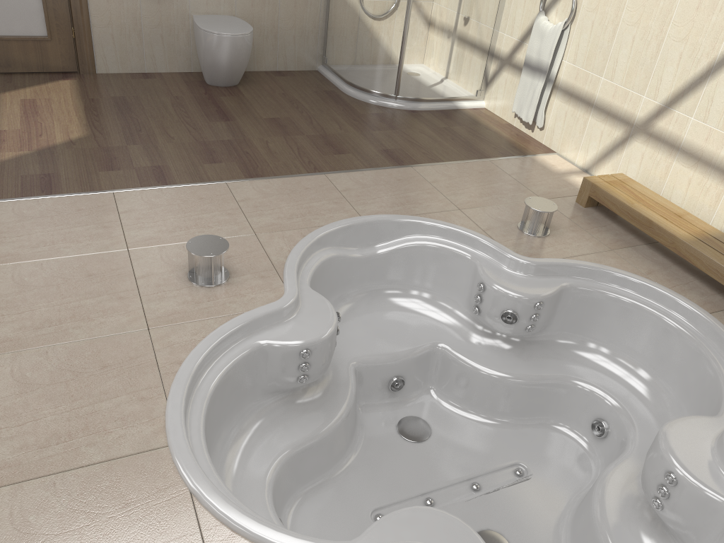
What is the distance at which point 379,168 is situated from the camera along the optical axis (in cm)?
328

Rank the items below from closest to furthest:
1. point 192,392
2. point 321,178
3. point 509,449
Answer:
point 192,392 → point 509,449 → point 321,178

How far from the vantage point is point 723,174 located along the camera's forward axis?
2826 millimetres

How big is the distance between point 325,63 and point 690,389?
330 centimetres

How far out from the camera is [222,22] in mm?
3963

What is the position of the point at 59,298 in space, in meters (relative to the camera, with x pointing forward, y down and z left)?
(2.10, 0.09, 1.02)

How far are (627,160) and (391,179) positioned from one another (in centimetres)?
126

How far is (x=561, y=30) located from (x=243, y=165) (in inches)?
77.7

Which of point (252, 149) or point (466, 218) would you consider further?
point (252, 149)

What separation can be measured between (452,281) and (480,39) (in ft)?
6.60

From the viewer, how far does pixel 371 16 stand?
3940 mm

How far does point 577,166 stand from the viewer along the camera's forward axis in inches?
142

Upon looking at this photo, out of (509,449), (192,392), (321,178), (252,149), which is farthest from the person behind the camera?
(252,149)

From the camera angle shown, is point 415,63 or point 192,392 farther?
point 415,63

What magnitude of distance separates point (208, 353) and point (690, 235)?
2087mm

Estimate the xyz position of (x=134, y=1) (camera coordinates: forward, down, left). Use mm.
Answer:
(3915, -1684, 1419)

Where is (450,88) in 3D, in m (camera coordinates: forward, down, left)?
(4.18, -1.22, -0.59)

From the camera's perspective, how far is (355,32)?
161 inches

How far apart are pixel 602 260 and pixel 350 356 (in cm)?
117

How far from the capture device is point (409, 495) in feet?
7.77

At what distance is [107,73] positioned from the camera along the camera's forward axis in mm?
4073

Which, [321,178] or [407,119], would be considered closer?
[321,178]

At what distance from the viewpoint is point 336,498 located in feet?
7.61
